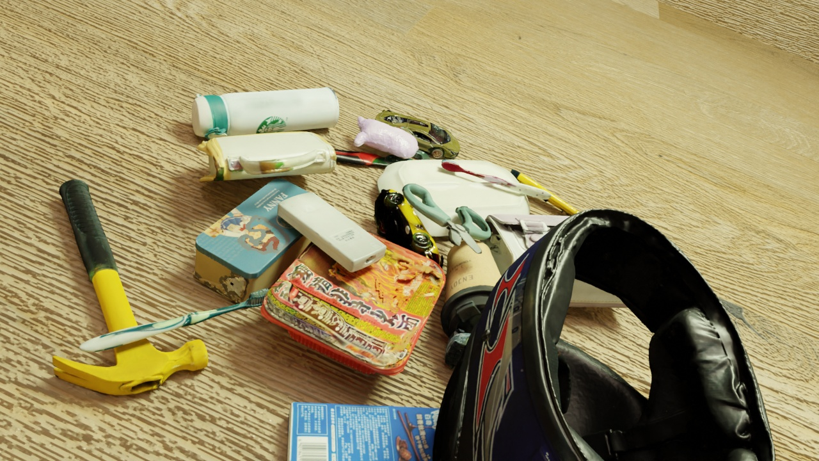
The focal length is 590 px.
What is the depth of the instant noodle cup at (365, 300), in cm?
66.4
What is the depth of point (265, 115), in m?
0.875
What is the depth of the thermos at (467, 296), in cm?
72.9
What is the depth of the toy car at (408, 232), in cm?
78.2
